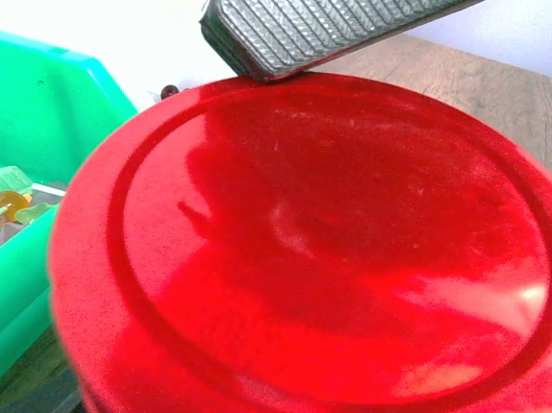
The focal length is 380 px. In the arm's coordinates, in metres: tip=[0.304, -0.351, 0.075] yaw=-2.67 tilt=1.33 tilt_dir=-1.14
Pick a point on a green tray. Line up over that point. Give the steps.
Green tray: pixel (55, 104)
Going straight down, the gripper lands: below the picture
Gap right in the picture ≈ -0.112 m
Gap up in the picture ≈ 0.108 m
Picture right, in the arm's axes = (cos(yaw), sin(yaw)) = (cos(-2.67), sin(-2.67)) = (-0.891, -0.454)
Picture up, in the arm's axes = (-sin(yaw), cos(yaw)) = (0.454, -0.891)
Move = gap right * picture right + gap up * picture up = -0.112 * (-0.891, -0.454) + 0.108 * (0.454, -0.891) = (0.149, -0.045) m
Goal = tip + move = (0.304, -0.351) + (0.149, -0.045) = (0.453, -0.396) m
Length of the move = sqrt(0.149^2 + (-0.045)^2) = 0.156 m
Lined up to begin with (within 0.02 m)? 0.156 >= 0.02, so no
